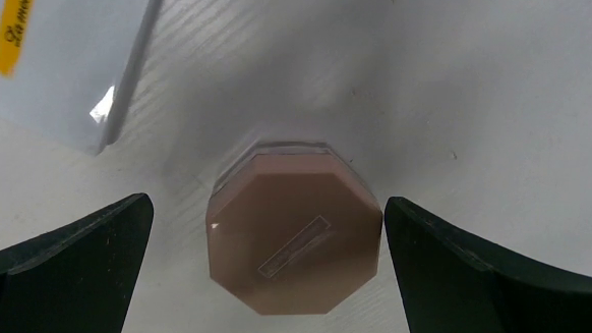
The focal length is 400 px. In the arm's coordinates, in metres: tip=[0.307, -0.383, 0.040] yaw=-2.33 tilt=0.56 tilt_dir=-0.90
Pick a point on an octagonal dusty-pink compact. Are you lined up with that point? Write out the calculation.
Octagonal dusty-pink compact: at (296, 244)
Where the gripper would land: (268, 203)
Error right in the image: about 0.010 m
Error up in the image: about -0.010 m
Image right, in the arm's axes = (cos(yaw), sin(yaw)) = (cos(-2.33), sin(-2.33)) = (-0.688, -0.725)
Image up, in the arm's axes = (-sin(yaw), cos(yaw)) = (0.725, -0.688)
Move = error right * image right + error up * image up = 0.010 * (-0.688, -0.725) + (-0.010) * (0.725, -0.688) = (-0.014, 0.000) m
Goal = tip + move = (0.307, -0.383) + (-0.014, 0.000) = (0.293, -0.383) m
Distance to move = sqrt((-0.014)^2 + 0.000^2) = 0.014 m
Lined up (within 0.02 m)? 0.014 < 0.02, so yes
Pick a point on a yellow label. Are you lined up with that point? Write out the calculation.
Yellow label: at (18, 13)
Where the gripper would land: (268, 203)
Error right in the image: about -0.080 m
Error up in the image: about 0.067 m
Image right, in the arm's axes = (cos(yaw), sin(yaw)) = (cos(-2.33), sin(-2.33)) = (-0.688, -0.725)
Image up, in the arm's axes = (-sin(yaw), cos(yaw)) = (0.725, -0.688)
Move = error right * image right + error up * image up = -0.080 * (-0.688, -0.725) + 0.067 * (0.725, -0.688) = (0.104, 0.012) m
Goal = tip + move = (0.307, -0.383) + (0.104, 0.012) = (0.411, -0.371) m
Distance to move = sqrt(0.104^2 + 0.012^2) = 0.105 m
Lined up (within 0.02 m)? 0.105 >= 0.02, so no
